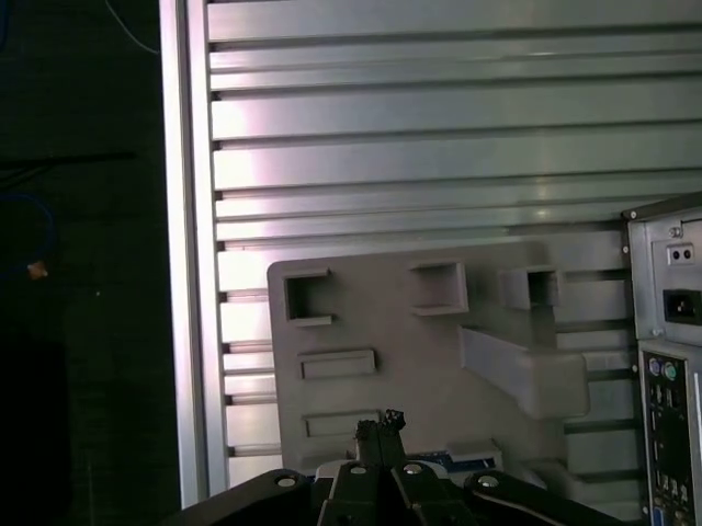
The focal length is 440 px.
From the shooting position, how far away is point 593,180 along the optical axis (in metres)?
0.345

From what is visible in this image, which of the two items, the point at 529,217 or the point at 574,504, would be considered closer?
the point at 574,504

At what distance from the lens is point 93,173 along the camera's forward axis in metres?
1.176

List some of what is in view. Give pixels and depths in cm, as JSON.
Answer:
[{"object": "plate", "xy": [439, 363], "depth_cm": 33.1}]

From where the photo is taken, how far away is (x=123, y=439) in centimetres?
114.5

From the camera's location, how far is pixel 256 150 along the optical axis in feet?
1.120

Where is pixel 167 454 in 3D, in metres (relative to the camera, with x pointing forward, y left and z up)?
(1.142, 0.483, -0.492)

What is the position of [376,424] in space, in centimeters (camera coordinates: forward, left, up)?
(16.1, -1.0, -5.8)

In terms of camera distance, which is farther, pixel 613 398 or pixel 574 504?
pixel 613 398

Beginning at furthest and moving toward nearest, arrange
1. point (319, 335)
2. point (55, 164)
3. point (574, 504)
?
point (55, 164), point (319, 335), point (574, 504)

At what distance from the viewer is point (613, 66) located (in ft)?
1.141

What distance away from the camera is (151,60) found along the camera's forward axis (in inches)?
46.93

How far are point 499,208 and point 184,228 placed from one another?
0.247 meters

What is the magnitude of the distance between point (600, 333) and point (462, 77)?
9.14 inches

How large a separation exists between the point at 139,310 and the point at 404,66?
3.437 feet

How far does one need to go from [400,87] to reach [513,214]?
0.443 feet

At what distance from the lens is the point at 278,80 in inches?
13.54

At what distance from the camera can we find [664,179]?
1.136 ft
